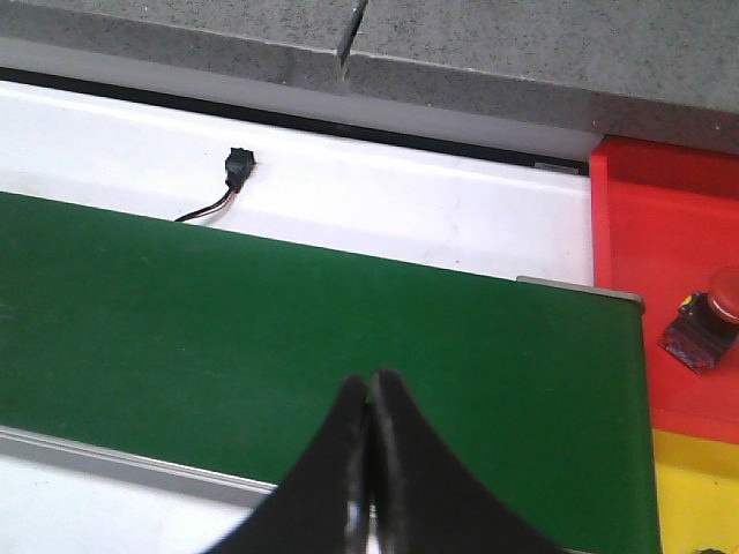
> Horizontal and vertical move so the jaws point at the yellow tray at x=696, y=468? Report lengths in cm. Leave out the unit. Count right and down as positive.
[20.2, 17.4]
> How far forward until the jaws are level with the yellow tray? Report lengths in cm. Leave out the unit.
19.4
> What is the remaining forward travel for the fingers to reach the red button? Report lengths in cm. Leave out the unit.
23.0
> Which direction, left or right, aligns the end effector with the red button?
right
